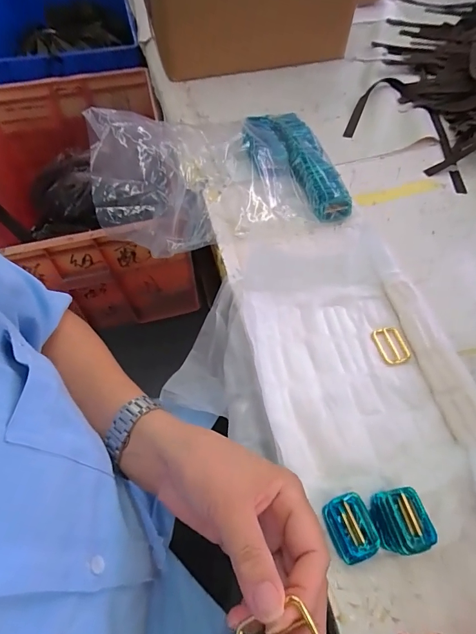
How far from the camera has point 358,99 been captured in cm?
67.5

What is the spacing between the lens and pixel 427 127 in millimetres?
634

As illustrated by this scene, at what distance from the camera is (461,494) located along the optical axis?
333 millimetres

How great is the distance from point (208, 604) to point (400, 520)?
8.74 inches

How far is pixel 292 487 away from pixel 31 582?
6.39 inches

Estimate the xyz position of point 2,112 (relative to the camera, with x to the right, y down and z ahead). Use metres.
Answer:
(-0.876, -0.763, 1.391)

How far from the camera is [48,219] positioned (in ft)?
4.737

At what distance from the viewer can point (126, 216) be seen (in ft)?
1.596

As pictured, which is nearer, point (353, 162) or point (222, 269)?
point (222, 269)

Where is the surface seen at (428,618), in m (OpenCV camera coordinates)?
(0.149, 0.237, 0.293)

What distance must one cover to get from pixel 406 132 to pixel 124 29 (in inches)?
67.95

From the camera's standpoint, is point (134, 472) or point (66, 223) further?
point (66, 223)

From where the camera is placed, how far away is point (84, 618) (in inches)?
8.85

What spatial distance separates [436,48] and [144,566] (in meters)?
1.042

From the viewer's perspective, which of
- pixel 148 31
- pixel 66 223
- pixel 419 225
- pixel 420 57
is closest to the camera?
pixel 419 225

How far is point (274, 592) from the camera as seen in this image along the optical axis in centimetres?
20.8

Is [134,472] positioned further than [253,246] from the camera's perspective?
No

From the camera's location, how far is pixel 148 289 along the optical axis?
3.872 ft

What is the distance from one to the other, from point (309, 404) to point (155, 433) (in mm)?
165

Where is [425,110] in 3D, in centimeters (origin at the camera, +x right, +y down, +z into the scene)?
(33.4, -36.9, 66.6)

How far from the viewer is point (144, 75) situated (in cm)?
135.2

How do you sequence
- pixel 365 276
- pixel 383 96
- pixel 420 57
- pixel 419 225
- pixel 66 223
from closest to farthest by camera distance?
pixel 365 276 < pixel 419 225 < pixel 383 96 < pixel 420 57 < pixel 66 223

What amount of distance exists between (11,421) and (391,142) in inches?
25.64
